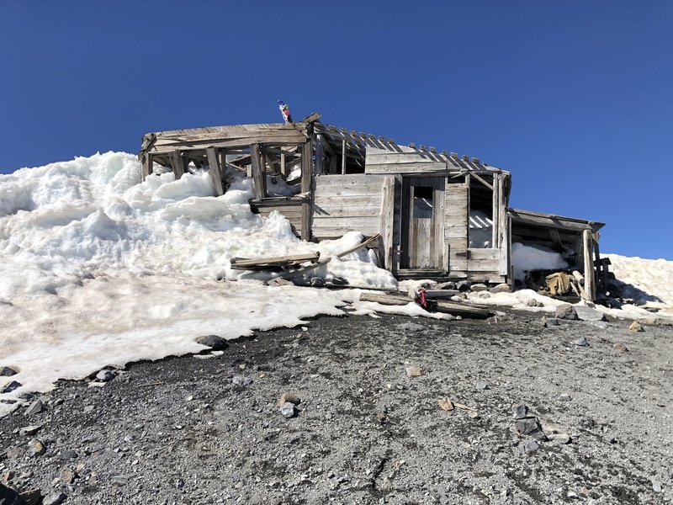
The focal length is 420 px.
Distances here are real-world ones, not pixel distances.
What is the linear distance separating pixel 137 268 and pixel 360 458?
9.64 meters

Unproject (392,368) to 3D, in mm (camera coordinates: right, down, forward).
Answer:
(863, 1785, 6438)

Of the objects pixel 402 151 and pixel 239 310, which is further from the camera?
pixel 402 151

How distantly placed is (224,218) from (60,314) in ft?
25.5

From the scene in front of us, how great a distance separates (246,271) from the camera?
12.9 metres

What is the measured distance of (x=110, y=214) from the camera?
14.0 metres

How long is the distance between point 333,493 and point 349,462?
0.44 metres

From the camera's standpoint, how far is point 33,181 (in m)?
14.5

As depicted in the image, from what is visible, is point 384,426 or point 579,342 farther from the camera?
point 579,342

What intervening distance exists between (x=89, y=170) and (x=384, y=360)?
15285mm

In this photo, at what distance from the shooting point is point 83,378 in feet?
19.7

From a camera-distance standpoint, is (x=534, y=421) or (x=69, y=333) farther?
(x=69, y=333)

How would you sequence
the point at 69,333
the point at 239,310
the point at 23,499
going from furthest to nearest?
the point at 239,310, the point at 69,333, the point at 23,499

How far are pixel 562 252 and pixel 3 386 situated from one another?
58.5 feet

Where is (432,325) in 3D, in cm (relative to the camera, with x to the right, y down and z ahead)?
(212, 160, 916)

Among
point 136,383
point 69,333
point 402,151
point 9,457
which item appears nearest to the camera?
point 9,457

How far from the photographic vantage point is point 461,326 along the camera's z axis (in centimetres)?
923

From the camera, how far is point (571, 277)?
49.9 feet

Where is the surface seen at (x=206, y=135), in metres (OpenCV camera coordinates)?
(-5.24, -4.70, 16.81)

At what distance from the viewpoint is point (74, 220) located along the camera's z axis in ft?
42.0

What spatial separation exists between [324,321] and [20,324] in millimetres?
5722

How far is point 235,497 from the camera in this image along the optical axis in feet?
12.6

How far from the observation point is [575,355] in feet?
24.1
